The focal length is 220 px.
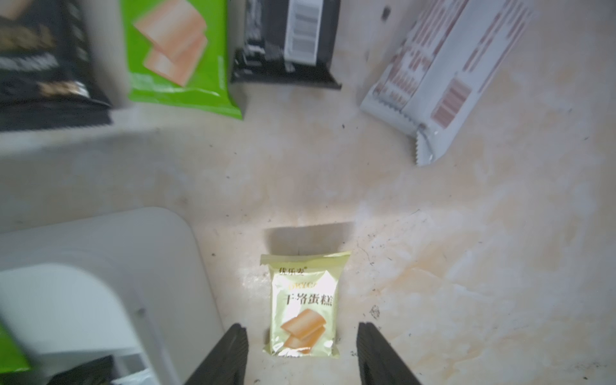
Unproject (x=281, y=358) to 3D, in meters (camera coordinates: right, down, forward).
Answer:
(-0.016, 0.110, 0.162)

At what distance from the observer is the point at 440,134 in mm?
114

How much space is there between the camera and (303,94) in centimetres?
11.5

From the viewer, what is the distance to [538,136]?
130 mm

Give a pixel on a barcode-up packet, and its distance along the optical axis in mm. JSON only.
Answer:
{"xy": [293, 43], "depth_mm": 95}

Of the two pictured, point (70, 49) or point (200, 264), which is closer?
point (70, 49)

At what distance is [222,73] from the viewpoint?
0.099 metres

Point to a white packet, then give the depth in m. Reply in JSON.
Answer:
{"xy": [443, 66], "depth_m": 0.104}

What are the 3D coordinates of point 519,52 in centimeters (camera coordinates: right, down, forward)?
(11.7, -7.5, 11.7)

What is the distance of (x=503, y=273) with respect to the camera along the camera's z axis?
0.508ft

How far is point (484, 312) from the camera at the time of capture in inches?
6.43

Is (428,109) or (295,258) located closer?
(428,109)

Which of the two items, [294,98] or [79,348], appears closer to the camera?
[294,98]

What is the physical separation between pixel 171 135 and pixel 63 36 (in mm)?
51

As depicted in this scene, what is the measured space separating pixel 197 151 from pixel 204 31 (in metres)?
0.053

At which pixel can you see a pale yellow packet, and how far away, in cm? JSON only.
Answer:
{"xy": [304, 303], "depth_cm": 13.4}

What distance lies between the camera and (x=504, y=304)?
162 mm

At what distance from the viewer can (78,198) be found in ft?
0.400

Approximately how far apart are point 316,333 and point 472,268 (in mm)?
117

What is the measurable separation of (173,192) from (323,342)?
0.419ft
